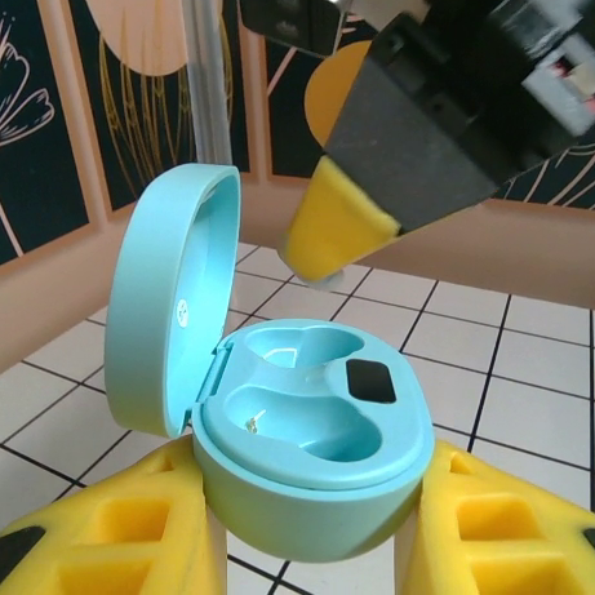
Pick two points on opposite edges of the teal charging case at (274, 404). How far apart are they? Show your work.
Physical size ≈ 6.0 cm
Edge pixels: (124, 237), (391, 535)
Apparent size = √((391 - 124)² + (535 - 237)²) = 400 px
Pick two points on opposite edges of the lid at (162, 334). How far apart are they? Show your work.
Physical size ≈ 4.7 cm
Edge pixels: (145, 431), (194, 164)
Apparent size = √((194 - 145)² + (431 - 164)²) = 271 px
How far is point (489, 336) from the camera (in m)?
0.616
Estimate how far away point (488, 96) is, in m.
0.157
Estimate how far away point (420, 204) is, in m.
0.157
